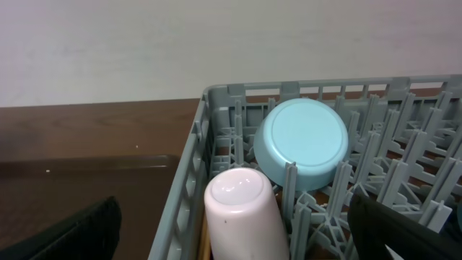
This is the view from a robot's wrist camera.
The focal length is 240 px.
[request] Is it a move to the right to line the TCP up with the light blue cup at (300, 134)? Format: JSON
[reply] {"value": true}
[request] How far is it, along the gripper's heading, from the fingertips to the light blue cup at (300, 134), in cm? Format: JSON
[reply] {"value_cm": 17}
